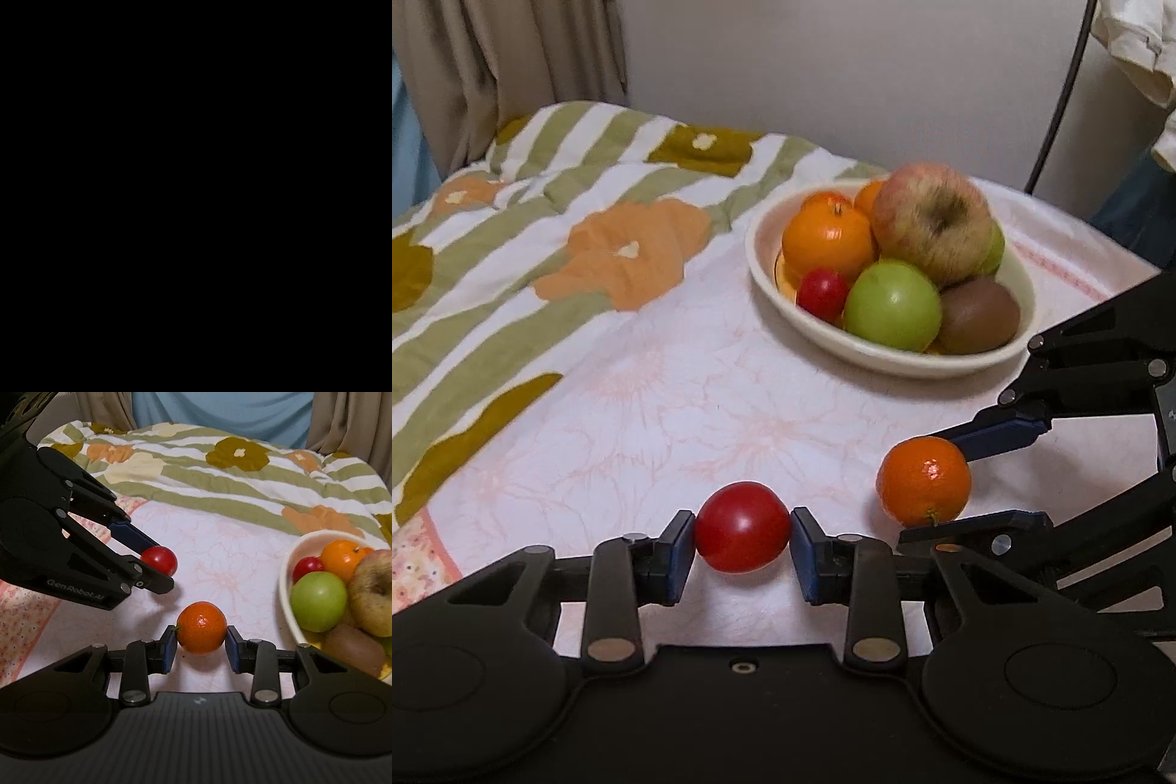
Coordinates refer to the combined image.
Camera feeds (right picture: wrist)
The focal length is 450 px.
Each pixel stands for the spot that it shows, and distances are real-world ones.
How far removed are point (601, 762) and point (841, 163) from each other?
32.66 inches

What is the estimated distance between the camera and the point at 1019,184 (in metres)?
0.80

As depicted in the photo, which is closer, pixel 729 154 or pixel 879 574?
pixel 879 574

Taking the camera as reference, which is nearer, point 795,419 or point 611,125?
point 795,419

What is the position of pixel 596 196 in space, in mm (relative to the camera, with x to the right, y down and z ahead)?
(-308, -336, 660)

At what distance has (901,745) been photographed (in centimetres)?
4.1

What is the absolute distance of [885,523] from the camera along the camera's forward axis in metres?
0.20

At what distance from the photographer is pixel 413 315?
0.49m

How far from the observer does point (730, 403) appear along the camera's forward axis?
23.2 centimetres

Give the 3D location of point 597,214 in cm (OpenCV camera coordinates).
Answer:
(-29.6, -29.4, 64.7)

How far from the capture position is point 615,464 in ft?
0.68

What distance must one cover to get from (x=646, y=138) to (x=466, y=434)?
739 mm

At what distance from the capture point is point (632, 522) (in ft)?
0.62

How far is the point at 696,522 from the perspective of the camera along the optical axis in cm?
14.3

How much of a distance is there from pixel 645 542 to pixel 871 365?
16.1cm

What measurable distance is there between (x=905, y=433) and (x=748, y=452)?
8.2 cm

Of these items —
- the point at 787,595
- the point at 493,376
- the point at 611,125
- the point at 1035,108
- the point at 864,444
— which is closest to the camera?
the point at 787,595
